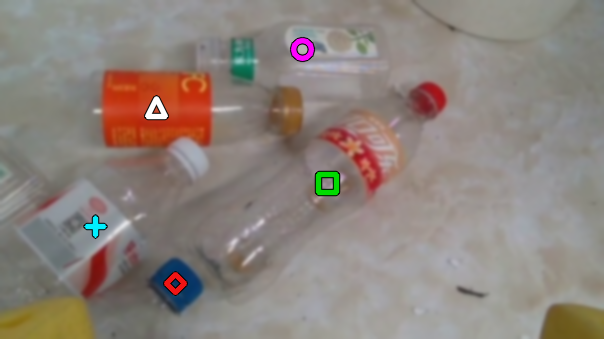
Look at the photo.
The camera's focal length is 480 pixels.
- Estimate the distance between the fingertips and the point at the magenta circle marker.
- 0.321m
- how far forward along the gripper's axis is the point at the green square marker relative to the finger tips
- 0.228m
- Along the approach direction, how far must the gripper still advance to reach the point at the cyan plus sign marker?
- 0.165m
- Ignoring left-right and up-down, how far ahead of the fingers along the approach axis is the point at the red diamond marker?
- 0.159m
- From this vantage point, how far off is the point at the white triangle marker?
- 0.342m
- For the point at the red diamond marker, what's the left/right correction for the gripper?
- Left 0.087m
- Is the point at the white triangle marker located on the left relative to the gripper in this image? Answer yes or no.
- Yes
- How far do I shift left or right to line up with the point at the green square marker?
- Right 0.008m
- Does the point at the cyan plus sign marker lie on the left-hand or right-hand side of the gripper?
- Left
